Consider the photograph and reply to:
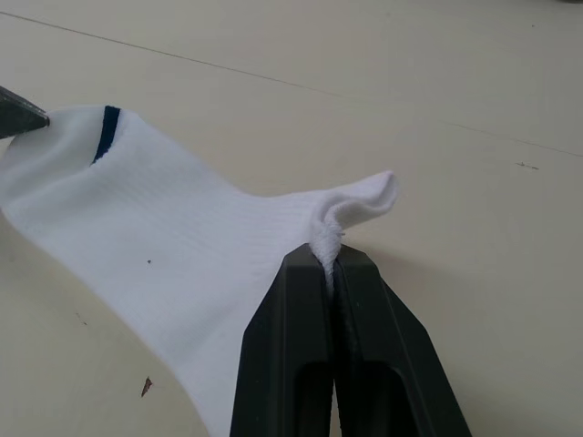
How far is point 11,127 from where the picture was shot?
164mm

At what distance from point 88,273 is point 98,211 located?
29mm

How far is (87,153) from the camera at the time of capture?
0.17 m

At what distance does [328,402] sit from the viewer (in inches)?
2.43

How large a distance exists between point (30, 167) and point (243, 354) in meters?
0.16

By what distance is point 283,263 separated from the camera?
2.98 inches

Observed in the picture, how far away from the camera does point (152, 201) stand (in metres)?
0.16

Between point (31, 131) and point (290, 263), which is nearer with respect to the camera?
point (290, 263)

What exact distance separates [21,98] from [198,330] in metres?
0.15

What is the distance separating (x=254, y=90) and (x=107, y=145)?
0.470ft

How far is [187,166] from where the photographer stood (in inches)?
6.55

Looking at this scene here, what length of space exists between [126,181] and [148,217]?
0.02 meters

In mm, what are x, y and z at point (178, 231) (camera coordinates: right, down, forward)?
(-48, 6, 150)

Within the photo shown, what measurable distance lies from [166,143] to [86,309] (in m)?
0.08

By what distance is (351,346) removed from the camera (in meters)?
0.06

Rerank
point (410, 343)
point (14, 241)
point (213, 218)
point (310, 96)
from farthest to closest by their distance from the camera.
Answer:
point (310, 96) → point (14, 241) → point (213, 218) → point (410, 343)

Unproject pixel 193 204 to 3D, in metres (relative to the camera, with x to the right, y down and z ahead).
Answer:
(-0.043, -0.006, 0.156)

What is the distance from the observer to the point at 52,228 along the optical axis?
0.542 ft

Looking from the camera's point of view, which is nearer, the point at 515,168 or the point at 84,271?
the point at 84,271

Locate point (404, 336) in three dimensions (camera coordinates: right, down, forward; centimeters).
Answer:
(2.0, 2.1, 6.3)

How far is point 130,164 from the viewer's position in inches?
6.61

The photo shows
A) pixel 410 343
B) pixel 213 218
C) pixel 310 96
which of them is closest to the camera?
pixel 410 343
